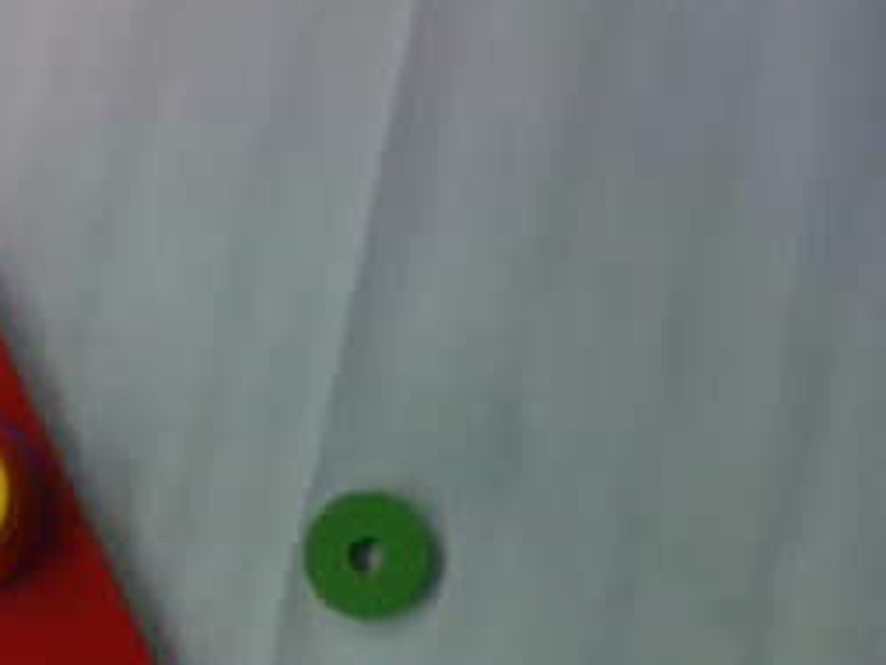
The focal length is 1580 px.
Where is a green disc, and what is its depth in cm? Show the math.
Position in the image: (369, 554)
Opposite edges: (306, 556), (432, 556)
Apparent size = 432 - 306 = 126 px
Real size ≈ 3.3 cm
Distance from the camera = focal length × real size / apparent size = 1580 × 3.3 / 126 = 41.4 cm
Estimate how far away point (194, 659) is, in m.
0.42
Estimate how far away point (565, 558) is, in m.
0.42
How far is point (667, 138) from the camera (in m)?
0.43
